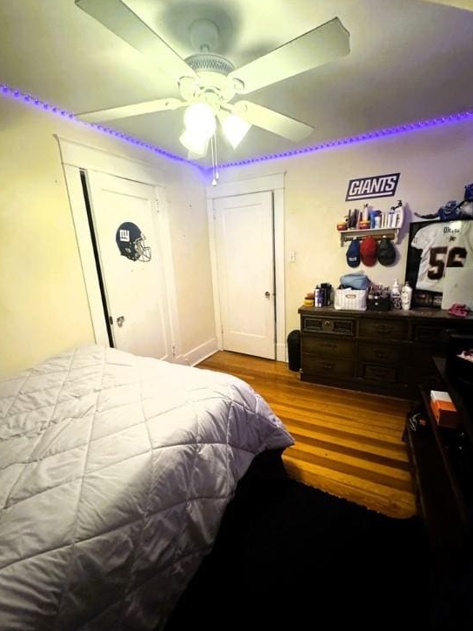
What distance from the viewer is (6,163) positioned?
5.55 feet

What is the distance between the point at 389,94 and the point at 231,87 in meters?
1.33

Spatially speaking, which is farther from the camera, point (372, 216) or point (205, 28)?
point (372, 216)

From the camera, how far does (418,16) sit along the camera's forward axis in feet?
3.85

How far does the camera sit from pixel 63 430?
3.85 feet

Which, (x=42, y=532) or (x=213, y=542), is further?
(x=213, y=542)

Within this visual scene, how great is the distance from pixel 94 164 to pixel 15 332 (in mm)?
1408

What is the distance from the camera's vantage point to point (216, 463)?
1198 millimetres

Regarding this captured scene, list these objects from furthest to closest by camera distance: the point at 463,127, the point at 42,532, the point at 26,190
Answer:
1. the point at 463,127
2. the point at 26,190
3. the point at 42,532

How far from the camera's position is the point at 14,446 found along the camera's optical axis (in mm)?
1102

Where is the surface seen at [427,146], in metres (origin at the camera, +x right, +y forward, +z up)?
(1.72, 2.36, 1.52)

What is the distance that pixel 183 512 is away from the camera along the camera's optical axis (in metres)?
1.02

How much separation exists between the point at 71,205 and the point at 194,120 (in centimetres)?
131

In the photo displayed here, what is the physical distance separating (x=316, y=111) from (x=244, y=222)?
1.42 metres

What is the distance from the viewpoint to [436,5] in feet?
3.66

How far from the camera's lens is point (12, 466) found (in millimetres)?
990

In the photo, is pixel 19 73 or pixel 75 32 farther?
pixel 19 73

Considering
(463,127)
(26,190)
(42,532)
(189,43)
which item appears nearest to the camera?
(42,532)

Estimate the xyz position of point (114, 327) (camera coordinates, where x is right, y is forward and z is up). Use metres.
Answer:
(-1.10, 2.44, -0.11)

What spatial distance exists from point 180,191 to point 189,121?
1879mm

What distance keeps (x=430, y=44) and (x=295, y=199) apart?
1.68 metres

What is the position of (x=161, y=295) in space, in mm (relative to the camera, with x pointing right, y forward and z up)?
(-806, 2901, 218)

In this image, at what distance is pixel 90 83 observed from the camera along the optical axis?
5.28 ft
